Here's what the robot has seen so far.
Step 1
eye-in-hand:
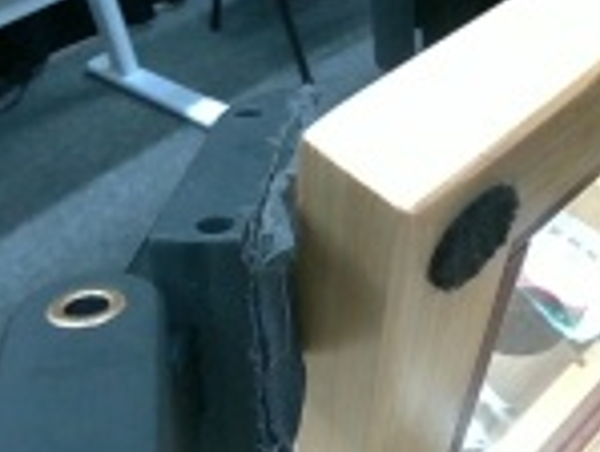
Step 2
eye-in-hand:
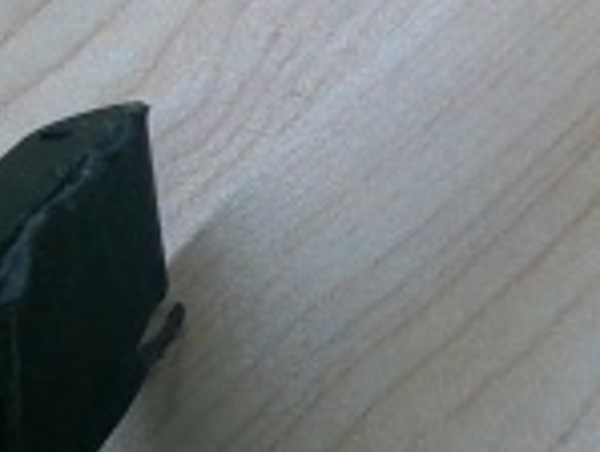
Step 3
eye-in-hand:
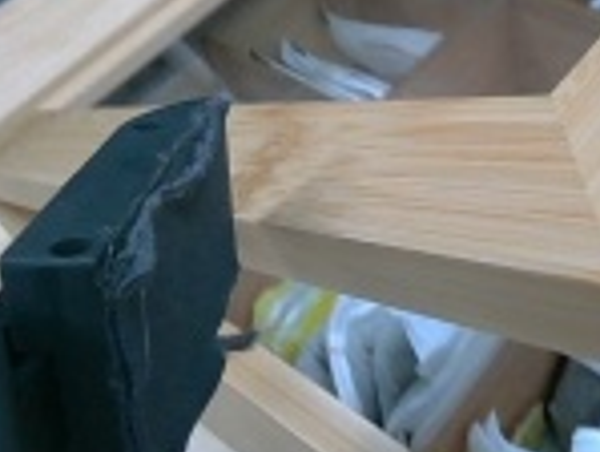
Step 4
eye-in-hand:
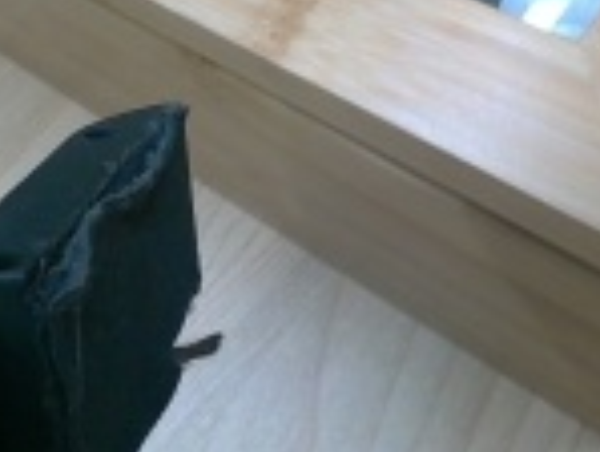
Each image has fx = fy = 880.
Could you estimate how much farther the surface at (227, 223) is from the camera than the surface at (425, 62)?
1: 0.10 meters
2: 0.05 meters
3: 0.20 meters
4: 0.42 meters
1
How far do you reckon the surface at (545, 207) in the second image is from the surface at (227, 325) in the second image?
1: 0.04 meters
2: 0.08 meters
1
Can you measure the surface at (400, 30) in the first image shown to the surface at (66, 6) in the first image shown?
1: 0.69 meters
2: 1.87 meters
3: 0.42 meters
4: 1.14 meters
4
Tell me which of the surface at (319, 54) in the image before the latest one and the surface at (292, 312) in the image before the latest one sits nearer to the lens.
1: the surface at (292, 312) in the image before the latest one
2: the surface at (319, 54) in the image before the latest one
1
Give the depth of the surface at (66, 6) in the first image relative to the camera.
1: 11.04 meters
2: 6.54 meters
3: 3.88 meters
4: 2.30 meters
4
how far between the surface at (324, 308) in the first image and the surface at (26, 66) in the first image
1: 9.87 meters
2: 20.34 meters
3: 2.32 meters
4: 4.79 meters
3
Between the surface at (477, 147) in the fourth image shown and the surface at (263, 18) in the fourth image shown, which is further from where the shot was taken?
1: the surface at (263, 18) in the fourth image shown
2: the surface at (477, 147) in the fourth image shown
1
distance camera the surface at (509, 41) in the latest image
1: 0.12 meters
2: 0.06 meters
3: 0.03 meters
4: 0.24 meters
1
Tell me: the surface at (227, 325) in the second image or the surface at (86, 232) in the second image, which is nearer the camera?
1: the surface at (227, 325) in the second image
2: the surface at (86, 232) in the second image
2
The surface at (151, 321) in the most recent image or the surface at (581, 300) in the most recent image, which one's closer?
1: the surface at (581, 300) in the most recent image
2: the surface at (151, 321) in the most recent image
2
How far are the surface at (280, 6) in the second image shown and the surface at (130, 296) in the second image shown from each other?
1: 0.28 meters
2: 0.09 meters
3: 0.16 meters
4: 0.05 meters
4
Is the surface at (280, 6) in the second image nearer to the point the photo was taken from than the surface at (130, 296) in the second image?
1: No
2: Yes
1
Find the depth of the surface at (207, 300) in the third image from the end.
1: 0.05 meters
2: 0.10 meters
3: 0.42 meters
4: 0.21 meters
2
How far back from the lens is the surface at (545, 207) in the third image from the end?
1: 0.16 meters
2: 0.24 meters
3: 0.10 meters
3
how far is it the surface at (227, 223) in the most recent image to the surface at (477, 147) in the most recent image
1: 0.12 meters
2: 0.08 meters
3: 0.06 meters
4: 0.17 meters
1
